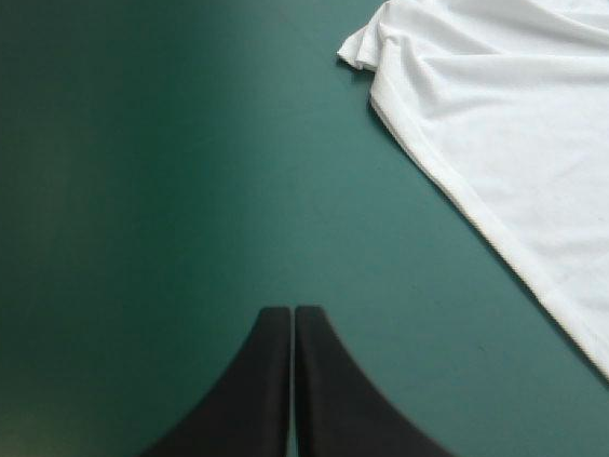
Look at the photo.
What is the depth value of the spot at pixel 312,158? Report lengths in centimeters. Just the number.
44.7
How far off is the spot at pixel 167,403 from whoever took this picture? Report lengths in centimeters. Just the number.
35.9
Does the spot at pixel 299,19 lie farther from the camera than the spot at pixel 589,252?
Yes.
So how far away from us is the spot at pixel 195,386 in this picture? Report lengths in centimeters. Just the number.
36.5
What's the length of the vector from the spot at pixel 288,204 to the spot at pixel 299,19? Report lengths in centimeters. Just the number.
20.2
